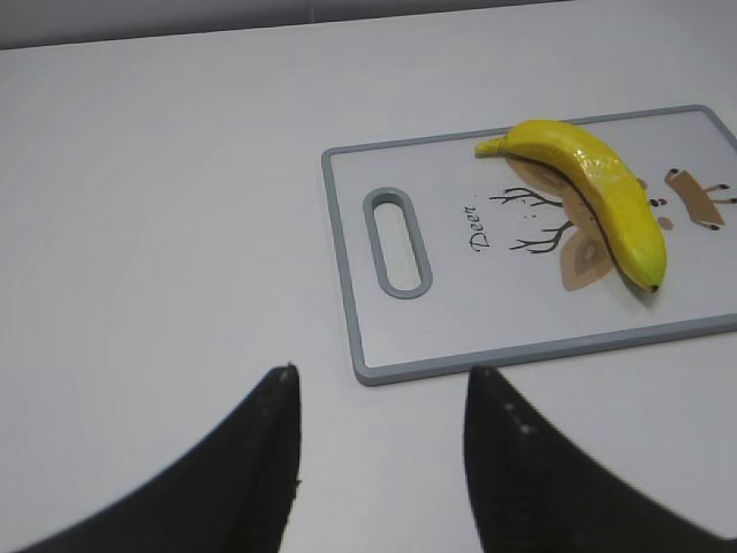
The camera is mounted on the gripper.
the camera and the spot at pixel (52, 255) less than 32 cm apart?
No.
which is deeper the spot at pixel (544, 444) or the spot at pixel (478, 324)
The spot at pixel (478, 324).
ok so the spot at pixel (450, 409) and the spot at pixel (17, 228), which one is further away from the camera in this shot
The spot at pixel (17, 228).
Work out how far the spot at pixel (484, 86) is from the camera's viewpoint.
55.7 cm.
So how far away from us is the spot at pixel (699, 40) in this picture?
58.9 cm.
distance the spot at pixel (52, 255) and the spot at pixel (450, 409)
32.5 cm.
Can you estimate how far the spot at pixel (478, 324) is from the spot at pixel (544, 444)?
30.6 cm.
